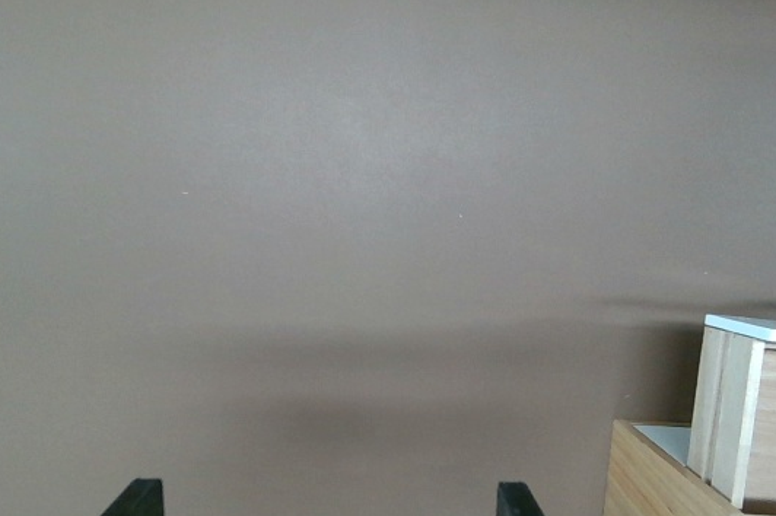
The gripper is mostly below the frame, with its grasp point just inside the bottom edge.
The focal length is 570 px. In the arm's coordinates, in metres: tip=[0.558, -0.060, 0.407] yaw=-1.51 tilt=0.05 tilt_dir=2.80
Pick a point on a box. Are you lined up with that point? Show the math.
Box: pixel (760, 438)
Going straight down, the gripper lands at: (365, 287)
Error right in the image ≈ 0.317 m
Error up in the image ≈ -0.105 m
Image right, in the arm's axes = (cos(yaw), sin(yaw)) = (cos(-1.51), sin(-1.51)) = (0.061, -0.998)
Image up, in the arm's axes = (-sin(yaw), cos(yaw)) = (0.998, 0.061)
Move = error right * image right + error up * image up = 0.317 * (0.061, -0.998) + (-0.105) * (0.998, 0.061) = (-0.085, -0.323) m
Target = tip + move = (0.558, -0.060) + (-0.085, -0.323) = (0.473, -0.383) m
Distance to move = sqrt((-0.085)^2 + (-0.323)^2) = 0.334 m
Lined up (within 0.02 m)? 0.334 >= 0.02, so no
